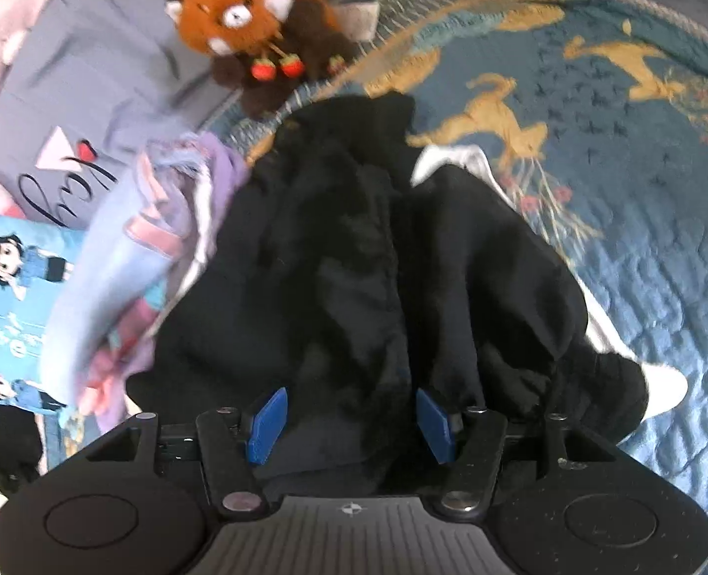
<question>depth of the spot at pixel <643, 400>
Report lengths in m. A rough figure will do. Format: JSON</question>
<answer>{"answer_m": 0.10}</answer>
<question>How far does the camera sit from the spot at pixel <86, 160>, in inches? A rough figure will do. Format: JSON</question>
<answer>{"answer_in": 20}</answer>
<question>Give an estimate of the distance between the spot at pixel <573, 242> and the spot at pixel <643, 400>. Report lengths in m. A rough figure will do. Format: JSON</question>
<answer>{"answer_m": 0.09}</answer>
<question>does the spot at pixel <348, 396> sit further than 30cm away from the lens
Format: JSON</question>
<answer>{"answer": false}</answer>
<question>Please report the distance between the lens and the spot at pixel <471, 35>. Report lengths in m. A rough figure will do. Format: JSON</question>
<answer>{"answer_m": 0.29}</answer>
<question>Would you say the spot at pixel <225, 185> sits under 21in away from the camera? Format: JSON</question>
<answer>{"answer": true}</answer>
